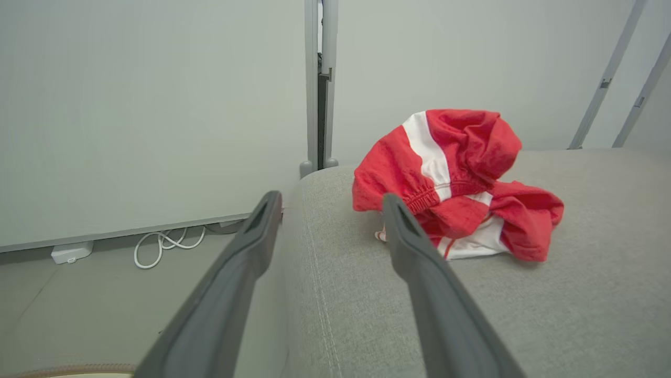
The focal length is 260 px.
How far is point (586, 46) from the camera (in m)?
0.804
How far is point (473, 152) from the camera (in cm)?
26.3
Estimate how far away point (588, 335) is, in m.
0.206
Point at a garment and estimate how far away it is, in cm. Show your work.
Position in the image: (439, 161)
Edge pixels: (456, 258), (459, 110)
Size in the image = sqrt((459 - 456)^2 + (258 - 110)^2) = 148 px
Real size ≈ 16.5 cm
Distance = focal length * real size / size in the image = 260 * 16.5 / 148 = 29.0 cm
